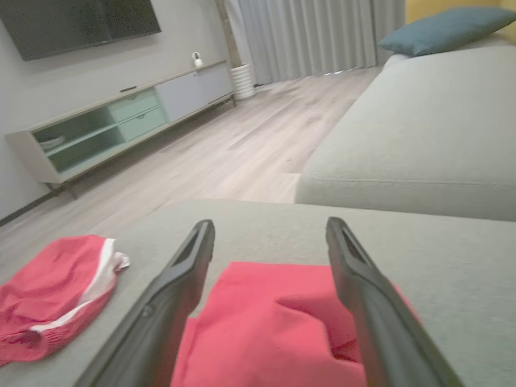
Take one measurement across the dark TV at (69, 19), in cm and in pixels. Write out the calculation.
Real span ≈ 118.5 cm
Edge pixels: (1, 19), (156, 19)
Span in the image = 156 − 1 = 155 px
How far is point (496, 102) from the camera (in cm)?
58.9
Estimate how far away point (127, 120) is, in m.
2.098
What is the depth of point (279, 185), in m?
1.302
